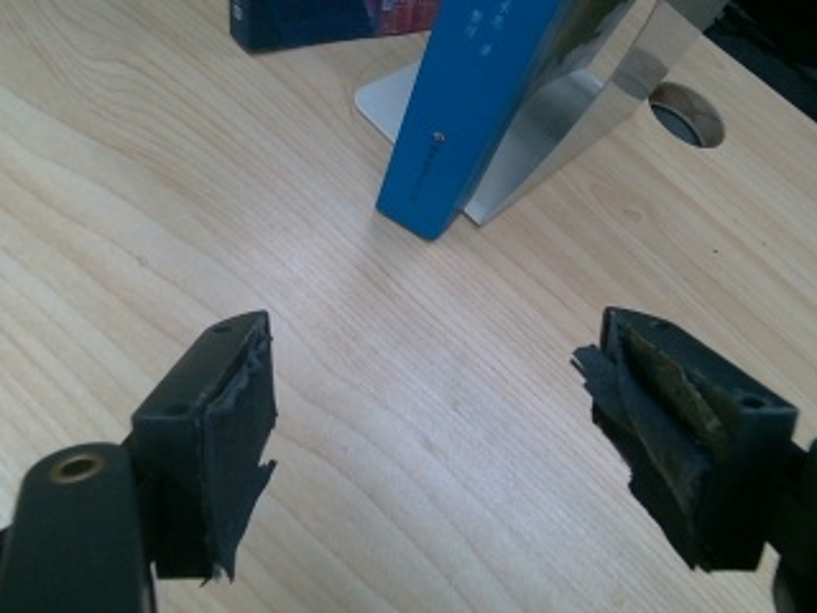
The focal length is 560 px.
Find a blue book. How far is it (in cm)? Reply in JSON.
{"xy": [496, 42], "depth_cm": 14.7}
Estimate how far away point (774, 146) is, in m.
0.32
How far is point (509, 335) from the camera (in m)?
0.21
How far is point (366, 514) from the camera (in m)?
0.17
